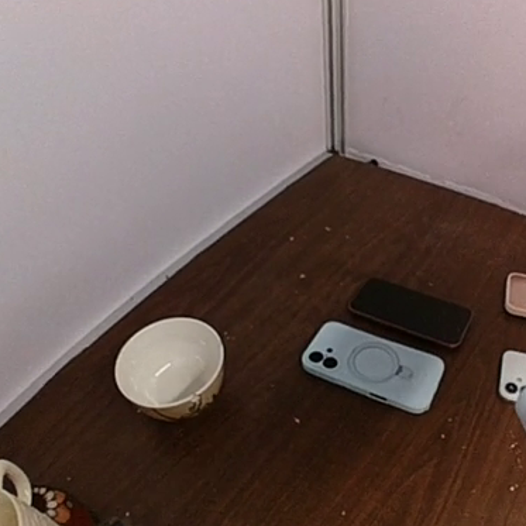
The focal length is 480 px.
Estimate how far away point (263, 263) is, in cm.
67.2
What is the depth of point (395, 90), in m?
0.807
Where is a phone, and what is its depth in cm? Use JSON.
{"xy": [396, 375], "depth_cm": 51.0}
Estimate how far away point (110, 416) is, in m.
0.490
